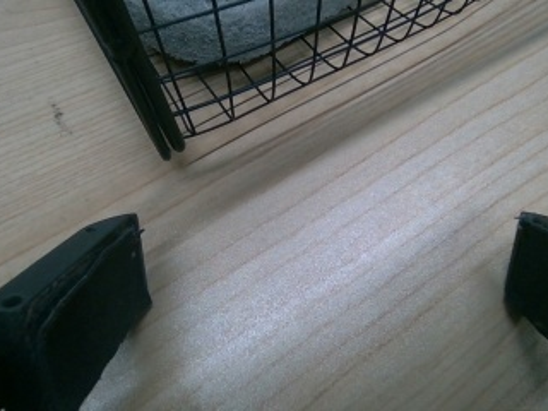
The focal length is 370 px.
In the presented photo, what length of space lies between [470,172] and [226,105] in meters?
0.082

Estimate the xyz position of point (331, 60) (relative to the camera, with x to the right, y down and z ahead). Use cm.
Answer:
(2.1, -5.3, 13.6)

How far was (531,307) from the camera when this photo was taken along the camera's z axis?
0.079 m

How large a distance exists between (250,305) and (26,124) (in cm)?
9.9

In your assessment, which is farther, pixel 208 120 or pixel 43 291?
pixel 208 120

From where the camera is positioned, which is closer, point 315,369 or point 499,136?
point 315,369

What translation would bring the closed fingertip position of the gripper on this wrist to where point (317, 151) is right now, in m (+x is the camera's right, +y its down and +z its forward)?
(0.001, -0.025, 0.006)

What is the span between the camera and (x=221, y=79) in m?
0.132

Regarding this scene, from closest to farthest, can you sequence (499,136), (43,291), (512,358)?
(43,291) < (512,358) < (499,136)

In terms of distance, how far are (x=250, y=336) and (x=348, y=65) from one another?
0.099 metres

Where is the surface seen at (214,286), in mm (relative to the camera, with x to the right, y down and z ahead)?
(-16, 22, 101)

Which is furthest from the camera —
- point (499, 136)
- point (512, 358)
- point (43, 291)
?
point (499, 136)

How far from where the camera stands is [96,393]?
9.1 centimetres

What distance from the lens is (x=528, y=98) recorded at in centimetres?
12.6

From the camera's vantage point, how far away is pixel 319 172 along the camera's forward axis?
116 millimetres

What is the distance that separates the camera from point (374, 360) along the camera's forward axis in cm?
9.1

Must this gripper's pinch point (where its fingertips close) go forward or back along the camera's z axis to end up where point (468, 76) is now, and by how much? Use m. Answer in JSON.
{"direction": "forward", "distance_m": 0.018}

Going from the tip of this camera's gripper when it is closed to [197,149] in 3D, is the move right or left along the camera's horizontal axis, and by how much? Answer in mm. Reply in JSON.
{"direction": "left", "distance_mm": 38}

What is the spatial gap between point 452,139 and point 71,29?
14.8cm

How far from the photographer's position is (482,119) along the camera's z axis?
0.402 ft

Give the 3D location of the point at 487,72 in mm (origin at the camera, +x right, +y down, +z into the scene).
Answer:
(77, -48, 131)

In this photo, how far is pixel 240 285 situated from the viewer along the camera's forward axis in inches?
3.98

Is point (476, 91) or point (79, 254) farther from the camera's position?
point (476, 91)

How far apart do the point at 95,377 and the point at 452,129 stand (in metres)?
0.120

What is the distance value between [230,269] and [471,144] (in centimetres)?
8.6

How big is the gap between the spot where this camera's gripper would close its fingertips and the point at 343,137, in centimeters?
3.2

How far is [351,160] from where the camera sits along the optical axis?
117mm
